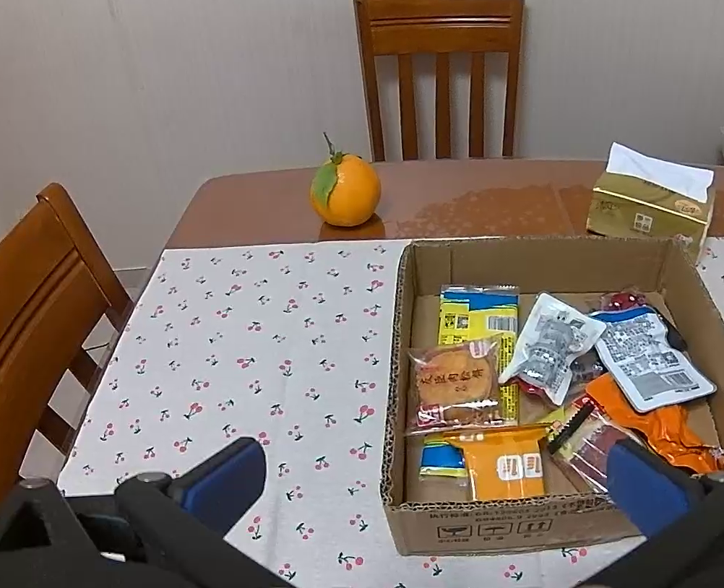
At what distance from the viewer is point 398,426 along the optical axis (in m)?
0.333

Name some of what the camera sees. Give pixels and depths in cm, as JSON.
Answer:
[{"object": "round biscuit packet", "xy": [454, 383], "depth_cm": 36.4}, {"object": "open cardboard box", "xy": [557, 254], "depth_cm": 44.9}, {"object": "yellow packet", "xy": [479, 318], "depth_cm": 43.0}]

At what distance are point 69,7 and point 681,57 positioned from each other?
1.614 meters

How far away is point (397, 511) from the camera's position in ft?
0.900

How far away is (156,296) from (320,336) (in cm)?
20.7

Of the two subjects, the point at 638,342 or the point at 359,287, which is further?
the point at 359,287

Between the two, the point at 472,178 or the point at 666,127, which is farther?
the point at 666,127

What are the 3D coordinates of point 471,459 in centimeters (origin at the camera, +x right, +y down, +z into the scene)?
(6.7, 10.3, 31.9)

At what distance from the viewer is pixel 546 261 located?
45.5cm

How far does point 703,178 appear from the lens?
20.10 inches

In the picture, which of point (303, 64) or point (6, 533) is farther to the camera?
point (303, 64)

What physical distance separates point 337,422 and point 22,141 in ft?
5.282

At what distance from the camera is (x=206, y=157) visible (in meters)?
1.448

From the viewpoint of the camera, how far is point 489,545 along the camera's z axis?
0.306 metres

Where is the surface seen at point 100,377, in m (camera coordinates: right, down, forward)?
(-0.261, 0.079, 0.484)

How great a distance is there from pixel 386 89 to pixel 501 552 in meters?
1.129

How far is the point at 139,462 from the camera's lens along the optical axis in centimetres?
40.5

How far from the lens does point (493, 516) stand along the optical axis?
0.900 feet
